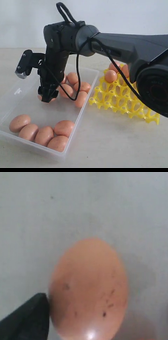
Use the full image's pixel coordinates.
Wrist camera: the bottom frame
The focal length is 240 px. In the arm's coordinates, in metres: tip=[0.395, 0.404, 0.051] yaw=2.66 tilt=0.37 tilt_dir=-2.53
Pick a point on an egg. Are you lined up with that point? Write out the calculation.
Egg: pixel (87, 293)
Going straight down, the gripper lands at: (117, 308)
Gap right in the image: about -0.015 m
Gap up in the image: about 0.009 m
Image right, in the arm's axes = (cos(yaw), sin(yaw)) = (cos(2.66), sin(2.66)) = (-0.886, 0.463)
Image up, in the arm's axes = (-sin(yaw), cos(yaw)) = (-0.463, -0.886)
Move = gap right * image right + gap up * image up = -0.015 * (-0.886, 0.463) + 0.009 * (-0.463, -0.886) = (0.009, -0.015) m
Target = tip + move = (0.395, 0.404) + (0.009, -0.015) = (0.404, 0.389) m
Length of the move = sqrt(0.009^2 + (-0.015)^2) = 0.017 m
Lined up (within 0.02 m)? 0.017 < 0.02, so yes
